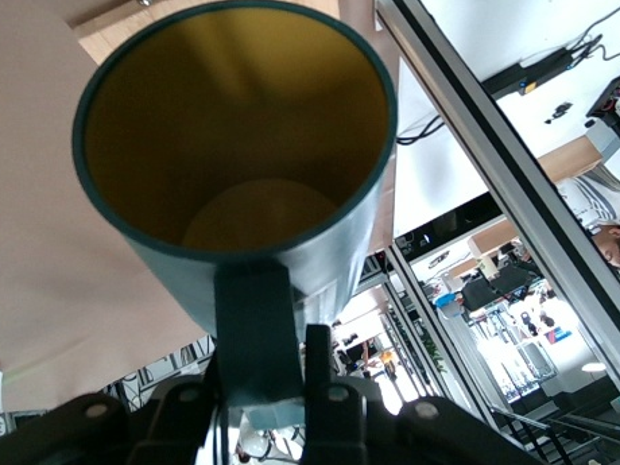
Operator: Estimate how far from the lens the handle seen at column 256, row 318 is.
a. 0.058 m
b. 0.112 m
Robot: b
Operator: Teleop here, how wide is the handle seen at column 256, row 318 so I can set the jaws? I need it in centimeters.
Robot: 1.8 cm
